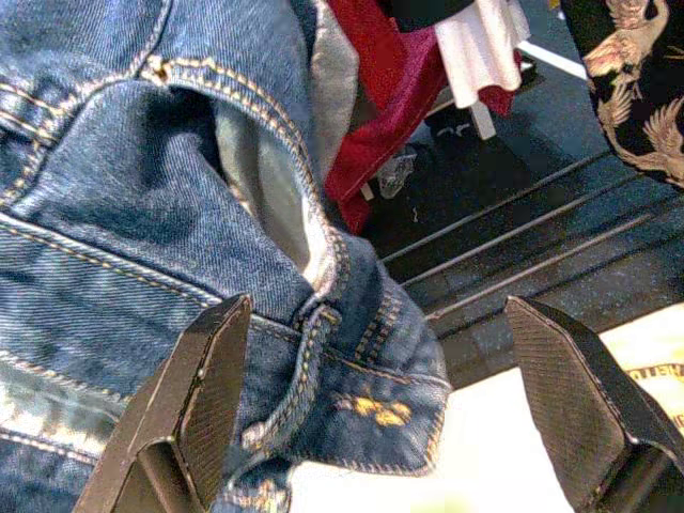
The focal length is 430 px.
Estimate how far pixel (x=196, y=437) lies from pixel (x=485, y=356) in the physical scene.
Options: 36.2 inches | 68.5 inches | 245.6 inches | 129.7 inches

36.2 inches

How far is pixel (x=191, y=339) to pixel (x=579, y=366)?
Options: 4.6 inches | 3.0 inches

3.0 inches

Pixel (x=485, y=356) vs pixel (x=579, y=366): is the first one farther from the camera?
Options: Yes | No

Yes

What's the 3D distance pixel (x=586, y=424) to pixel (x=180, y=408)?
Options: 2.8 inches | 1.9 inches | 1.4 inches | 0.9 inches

2.8 inches

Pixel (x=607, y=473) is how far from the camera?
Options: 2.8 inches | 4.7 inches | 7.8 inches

2.8 inches

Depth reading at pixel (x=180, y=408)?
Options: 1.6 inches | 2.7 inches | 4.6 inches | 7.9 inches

2.7 inches

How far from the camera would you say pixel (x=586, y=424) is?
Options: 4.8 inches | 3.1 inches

3.1 inches

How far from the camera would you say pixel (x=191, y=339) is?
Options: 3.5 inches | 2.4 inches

3.5 inches

